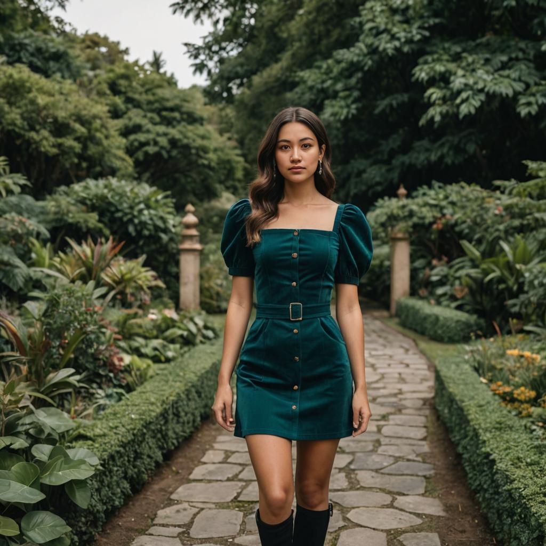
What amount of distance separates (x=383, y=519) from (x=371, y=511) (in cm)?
12

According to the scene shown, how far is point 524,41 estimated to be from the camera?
12656 millimetres

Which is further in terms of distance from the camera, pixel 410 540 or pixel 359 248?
pixel 410 540

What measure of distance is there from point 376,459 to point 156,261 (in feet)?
23.3

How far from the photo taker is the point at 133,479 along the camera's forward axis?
3.96m

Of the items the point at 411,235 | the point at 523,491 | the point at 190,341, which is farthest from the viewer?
the point at 411,235

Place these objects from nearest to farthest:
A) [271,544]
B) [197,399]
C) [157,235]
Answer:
[271,544], [197,399], [157,235]

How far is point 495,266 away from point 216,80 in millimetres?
14945

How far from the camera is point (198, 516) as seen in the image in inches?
146

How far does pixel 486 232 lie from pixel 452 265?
1.58 metres

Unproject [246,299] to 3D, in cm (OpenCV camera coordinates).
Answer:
(-10, 10, 250)

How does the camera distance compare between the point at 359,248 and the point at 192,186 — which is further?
the point at 192,186

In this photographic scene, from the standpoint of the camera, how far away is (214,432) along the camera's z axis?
18.3ft

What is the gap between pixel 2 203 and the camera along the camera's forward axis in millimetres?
8430

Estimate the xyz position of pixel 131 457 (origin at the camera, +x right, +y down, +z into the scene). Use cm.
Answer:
(-83, 109, 384)

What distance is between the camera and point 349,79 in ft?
49.5

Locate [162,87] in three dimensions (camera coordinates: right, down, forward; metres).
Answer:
(-3.33, -5.61, 19.62)

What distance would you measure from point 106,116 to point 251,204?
36.7 ft

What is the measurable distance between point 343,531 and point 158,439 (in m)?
1.54

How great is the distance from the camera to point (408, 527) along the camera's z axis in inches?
138

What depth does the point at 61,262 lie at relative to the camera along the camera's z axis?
7.64 m

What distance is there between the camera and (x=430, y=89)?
12547 millimetres

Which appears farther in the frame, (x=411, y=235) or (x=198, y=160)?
(x=198, y=160)
